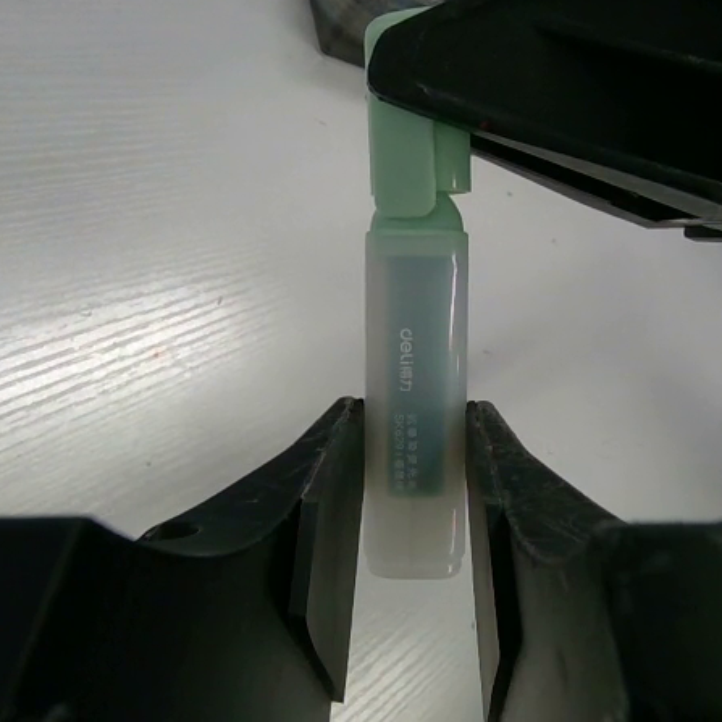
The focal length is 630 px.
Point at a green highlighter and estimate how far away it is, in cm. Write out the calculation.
Location: (415, 246)
Endpoints: (413, 577), (419, 117)
Size in the image = √((419 - 413)² + (577 - 117)²) = 460 px
Actual size ≈ 10.0 cm
Distance from the camera = focal length × actual size / size in the image = 630 × 10.0 / 460 = 13.7 cm
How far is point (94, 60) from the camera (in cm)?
27.2
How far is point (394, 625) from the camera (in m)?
0.254
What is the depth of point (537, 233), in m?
0.428
